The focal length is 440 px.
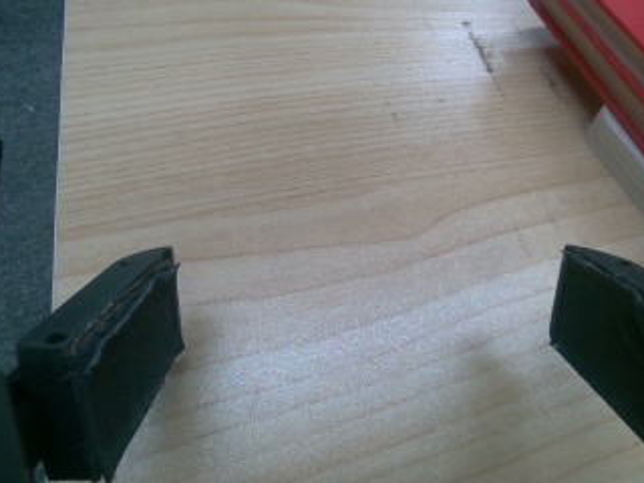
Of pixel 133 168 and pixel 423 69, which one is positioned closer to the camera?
pixel 133 168

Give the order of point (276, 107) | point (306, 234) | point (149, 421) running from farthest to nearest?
point (276, 107) > point (306, 234) > point (149, 421)

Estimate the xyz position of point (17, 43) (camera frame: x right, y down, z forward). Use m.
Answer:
(-0.691, -0.449, 0.976)

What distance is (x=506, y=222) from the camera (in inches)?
5.15

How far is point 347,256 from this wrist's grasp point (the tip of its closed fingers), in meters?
0.010

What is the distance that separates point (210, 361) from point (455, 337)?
0.206 feet

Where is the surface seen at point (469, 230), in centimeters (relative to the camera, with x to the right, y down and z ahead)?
(4.4, -0.3, 12.9)

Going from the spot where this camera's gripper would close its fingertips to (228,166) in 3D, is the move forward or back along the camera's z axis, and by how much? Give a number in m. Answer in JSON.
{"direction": "forward", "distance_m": 0.021}

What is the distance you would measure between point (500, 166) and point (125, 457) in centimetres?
13.2

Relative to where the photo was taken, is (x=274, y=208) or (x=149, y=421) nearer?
(x=149, y=421)

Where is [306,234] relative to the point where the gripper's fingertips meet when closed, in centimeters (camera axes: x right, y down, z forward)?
(-1.3, -1.0, 1.1)

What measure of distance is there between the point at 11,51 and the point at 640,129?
121.4 cm

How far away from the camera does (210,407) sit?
0.336 ft

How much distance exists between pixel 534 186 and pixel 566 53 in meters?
0.054

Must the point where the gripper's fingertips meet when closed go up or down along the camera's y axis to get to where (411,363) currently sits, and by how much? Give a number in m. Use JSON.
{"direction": "down", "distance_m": 0.023}

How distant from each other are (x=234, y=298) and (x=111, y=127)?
7.1cm

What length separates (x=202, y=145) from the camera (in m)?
0.137

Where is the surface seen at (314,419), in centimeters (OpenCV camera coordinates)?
(-0.2, 4.2, 10.3)

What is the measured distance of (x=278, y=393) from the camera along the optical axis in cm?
10.5

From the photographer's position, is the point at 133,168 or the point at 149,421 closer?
the point at 149,421

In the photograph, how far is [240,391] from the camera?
10.5 centimetres

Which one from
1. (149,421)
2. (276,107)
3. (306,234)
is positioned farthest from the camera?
(276,107)

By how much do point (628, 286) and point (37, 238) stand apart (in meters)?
0.885

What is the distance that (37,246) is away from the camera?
755 millimetres

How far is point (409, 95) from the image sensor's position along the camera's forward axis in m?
0.153

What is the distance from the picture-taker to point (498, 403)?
0.350ft

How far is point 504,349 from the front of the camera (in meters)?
0.113
